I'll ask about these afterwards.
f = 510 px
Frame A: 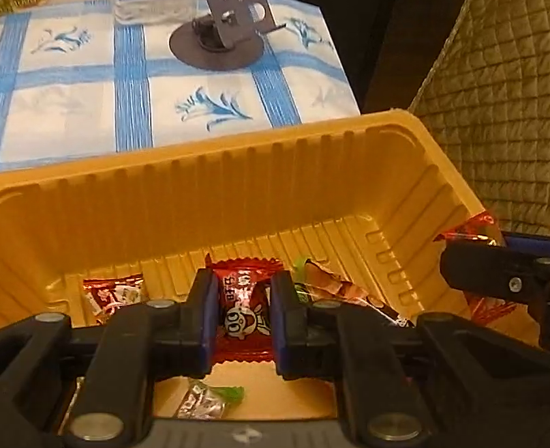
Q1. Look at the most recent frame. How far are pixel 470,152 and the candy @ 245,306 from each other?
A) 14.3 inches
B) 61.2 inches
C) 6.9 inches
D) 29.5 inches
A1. D

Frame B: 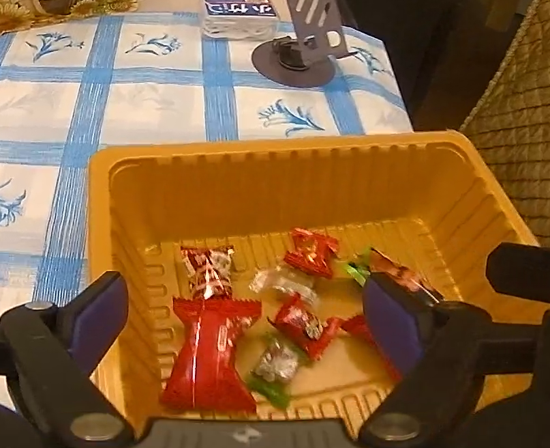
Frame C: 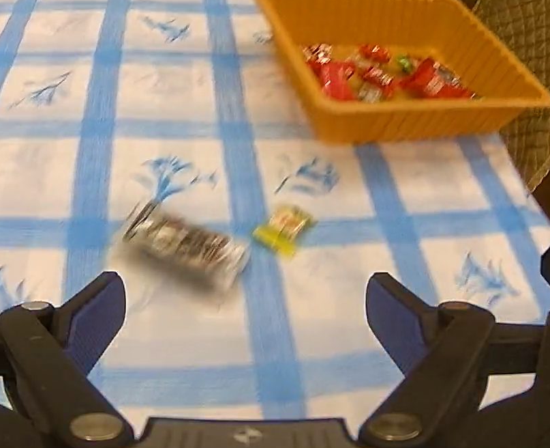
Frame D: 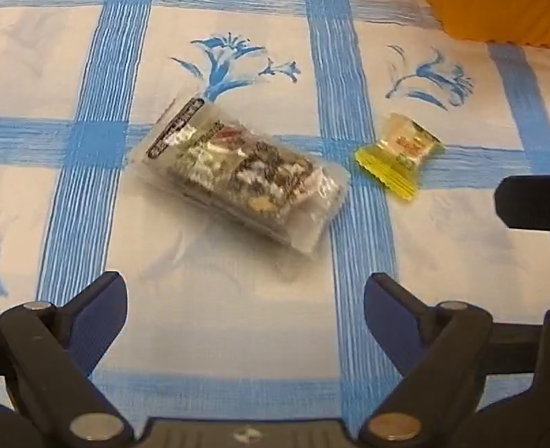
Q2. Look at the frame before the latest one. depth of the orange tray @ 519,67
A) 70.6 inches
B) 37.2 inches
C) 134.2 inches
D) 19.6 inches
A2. D

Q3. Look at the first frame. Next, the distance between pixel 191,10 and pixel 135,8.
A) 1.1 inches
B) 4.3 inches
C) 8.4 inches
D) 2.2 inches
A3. D

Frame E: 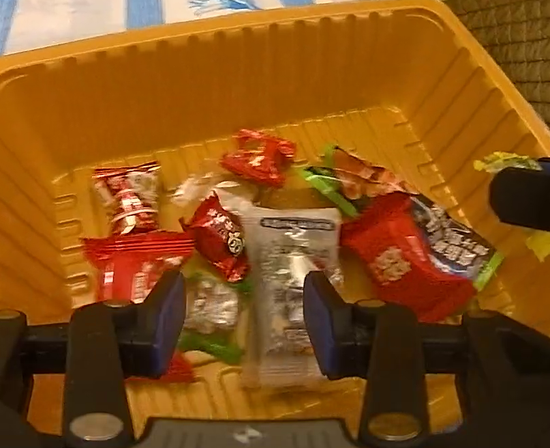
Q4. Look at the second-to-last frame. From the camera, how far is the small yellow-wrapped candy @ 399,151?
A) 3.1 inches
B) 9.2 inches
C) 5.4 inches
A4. B

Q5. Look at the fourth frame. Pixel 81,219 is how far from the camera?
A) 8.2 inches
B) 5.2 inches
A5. A

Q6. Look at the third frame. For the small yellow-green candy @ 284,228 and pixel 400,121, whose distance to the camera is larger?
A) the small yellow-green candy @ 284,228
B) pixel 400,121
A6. B

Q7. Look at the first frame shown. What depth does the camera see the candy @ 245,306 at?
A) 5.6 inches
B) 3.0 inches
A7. A

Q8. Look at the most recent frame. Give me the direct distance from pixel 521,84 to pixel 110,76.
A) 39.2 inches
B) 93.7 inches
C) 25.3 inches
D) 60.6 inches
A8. C

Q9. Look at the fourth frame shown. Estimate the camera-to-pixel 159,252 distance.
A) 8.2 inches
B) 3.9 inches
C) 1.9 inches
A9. A

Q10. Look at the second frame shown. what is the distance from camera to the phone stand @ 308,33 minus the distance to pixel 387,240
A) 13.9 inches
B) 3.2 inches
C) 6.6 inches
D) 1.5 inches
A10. B

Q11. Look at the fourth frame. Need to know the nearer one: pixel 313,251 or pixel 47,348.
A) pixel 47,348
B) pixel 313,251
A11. A

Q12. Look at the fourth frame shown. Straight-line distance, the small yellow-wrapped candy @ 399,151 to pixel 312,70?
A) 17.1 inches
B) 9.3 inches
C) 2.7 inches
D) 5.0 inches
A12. C

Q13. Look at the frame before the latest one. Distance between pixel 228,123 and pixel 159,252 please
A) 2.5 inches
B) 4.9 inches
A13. A

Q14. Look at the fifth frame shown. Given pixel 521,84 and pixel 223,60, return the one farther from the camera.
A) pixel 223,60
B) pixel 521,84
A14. B

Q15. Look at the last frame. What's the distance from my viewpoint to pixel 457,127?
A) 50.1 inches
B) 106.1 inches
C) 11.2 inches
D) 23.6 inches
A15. C

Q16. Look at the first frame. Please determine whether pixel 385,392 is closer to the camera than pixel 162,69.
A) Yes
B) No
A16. A

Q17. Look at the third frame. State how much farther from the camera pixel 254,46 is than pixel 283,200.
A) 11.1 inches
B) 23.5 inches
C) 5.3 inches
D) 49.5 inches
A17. C

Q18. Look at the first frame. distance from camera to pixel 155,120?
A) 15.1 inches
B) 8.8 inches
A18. A

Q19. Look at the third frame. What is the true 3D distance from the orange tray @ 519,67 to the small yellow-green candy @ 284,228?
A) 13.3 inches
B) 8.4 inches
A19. A

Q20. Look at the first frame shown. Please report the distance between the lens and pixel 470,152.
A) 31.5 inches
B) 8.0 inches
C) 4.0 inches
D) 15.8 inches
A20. A

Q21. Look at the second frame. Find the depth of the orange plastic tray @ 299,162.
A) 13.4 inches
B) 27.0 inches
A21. A

